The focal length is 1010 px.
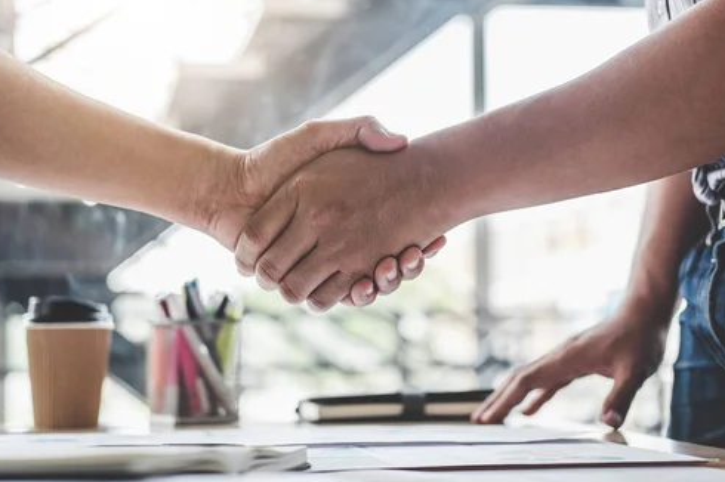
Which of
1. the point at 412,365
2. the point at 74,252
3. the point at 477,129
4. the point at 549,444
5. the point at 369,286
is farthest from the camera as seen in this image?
the point at 412,365

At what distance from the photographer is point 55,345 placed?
1200 millimetres

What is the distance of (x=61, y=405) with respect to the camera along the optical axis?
1205mm

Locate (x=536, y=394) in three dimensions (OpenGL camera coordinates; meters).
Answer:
(0.21, -0.18, -1.23)

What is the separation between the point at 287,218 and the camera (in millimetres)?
1341

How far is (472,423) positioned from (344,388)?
369 centimetres

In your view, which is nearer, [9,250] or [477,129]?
[477,129]

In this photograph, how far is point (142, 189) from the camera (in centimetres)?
136

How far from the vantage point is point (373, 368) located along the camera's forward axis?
187 inches

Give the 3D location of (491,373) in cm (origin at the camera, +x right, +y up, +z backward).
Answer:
(58, -59, -454)

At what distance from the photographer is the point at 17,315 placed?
3862 millimetres

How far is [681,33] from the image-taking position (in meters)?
1.01

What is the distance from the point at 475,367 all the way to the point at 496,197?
355 centimetres

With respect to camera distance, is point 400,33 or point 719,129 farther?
point 400,33

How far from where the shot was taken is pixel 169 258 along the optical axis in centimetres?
392

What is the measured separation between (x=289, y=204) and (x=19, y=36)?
2.58 metres

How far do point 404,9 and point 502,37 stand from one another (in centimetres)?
53

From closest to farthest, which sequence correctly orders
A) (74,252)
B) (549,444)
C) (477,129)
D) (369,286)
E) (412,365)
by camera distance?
1. (549,444)
2. (477,129)
3. (369,286)
4. (74,252)
5. (412,365)

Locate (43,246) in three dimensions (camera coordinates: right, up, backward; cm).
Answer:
(-120, -2, -376)

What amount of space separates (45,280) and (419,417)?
2.83 metres

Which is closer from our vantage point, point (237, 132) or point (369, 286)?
point (369, 286)

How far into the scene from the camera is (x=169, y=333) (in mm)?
1240

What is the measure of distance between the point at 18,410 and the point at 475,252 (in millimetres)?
2027
